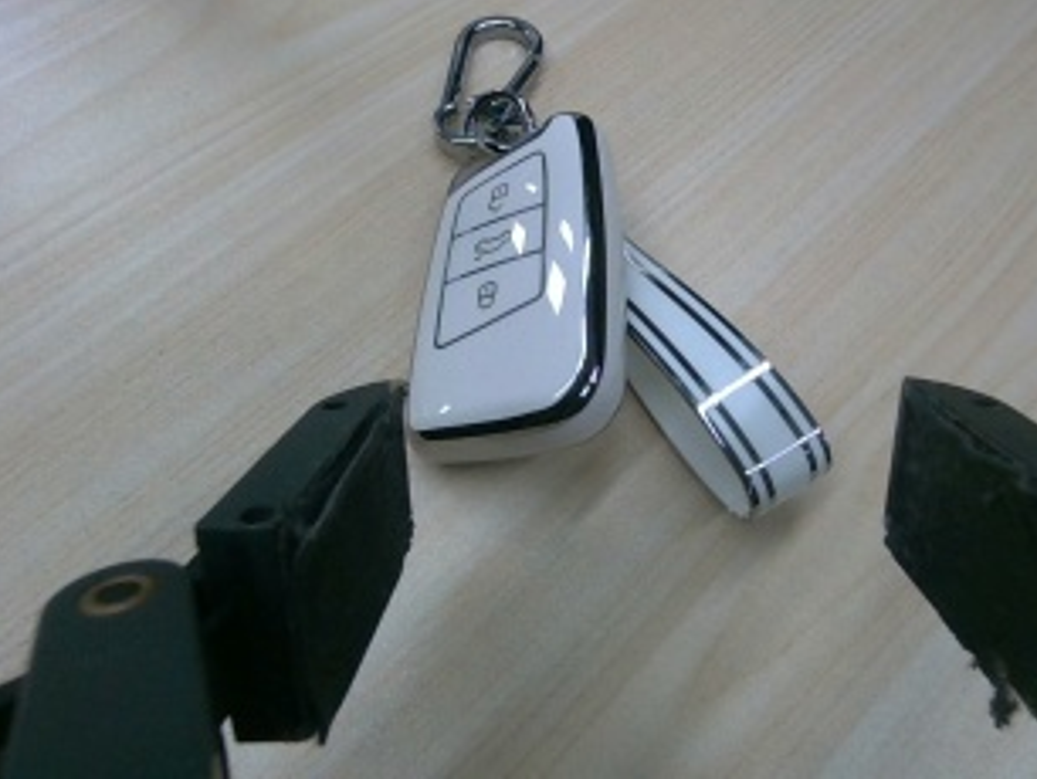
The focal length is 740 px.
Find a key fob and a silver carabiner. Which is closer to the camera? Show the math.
Key fob: pixel (516, 381), depth ≈ 12.3 cm
Silver carabiner: pixel (496, 127), depth ≈ 16.5 cm
Comparison: 12.3 < 16.5
Closer: key fob
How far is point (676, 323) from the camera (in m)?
0.134
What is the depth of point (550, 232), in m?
0.132
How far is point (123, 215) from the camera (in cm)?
15.9
